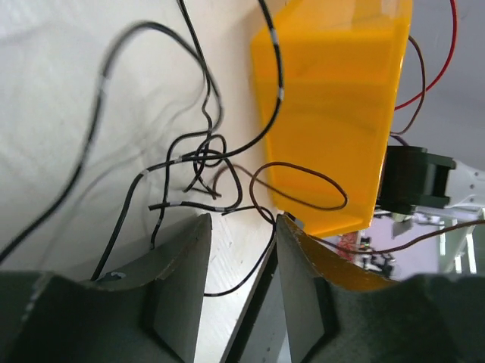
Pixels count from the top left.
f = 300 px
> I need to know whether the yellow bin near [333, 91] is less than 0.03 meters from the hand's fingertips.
no
